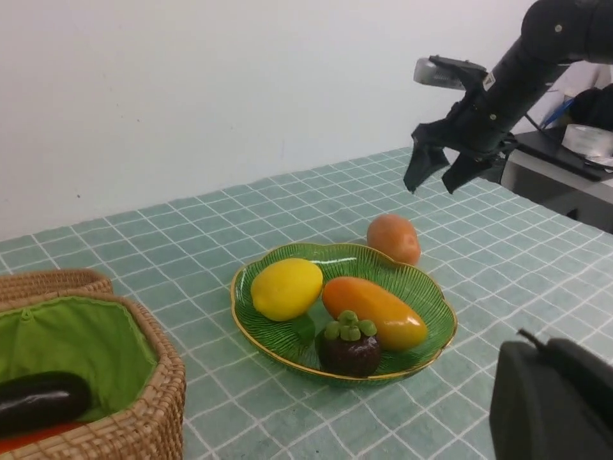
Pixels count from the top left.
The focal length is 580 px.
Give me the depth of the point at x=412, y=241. 0.710 m
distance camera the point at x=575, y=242 0.856 m
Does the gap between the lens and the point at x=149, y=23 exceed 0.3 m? yes
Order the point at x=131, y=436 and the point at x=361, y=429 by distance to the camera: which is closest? the point at x=131, y=436
